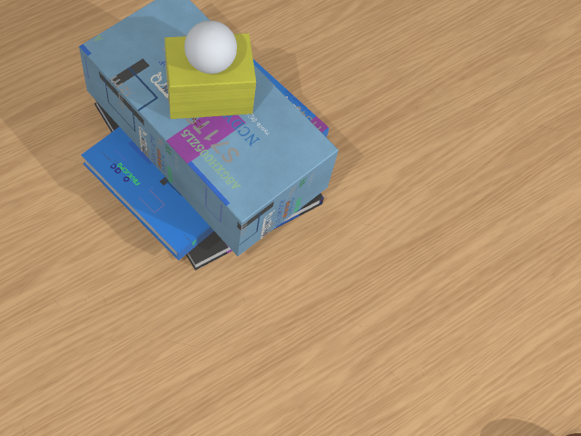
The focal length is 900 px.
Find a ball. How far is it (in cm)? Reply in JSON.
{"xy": [211, 46], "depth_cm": 71.5}
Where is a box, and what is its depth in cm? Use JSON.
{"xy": [209, 153], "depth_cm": 77.7}
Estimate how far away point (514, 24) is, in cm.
100.9
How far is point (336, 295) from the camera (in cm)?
84.7
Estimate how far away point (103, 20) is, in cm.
95.5
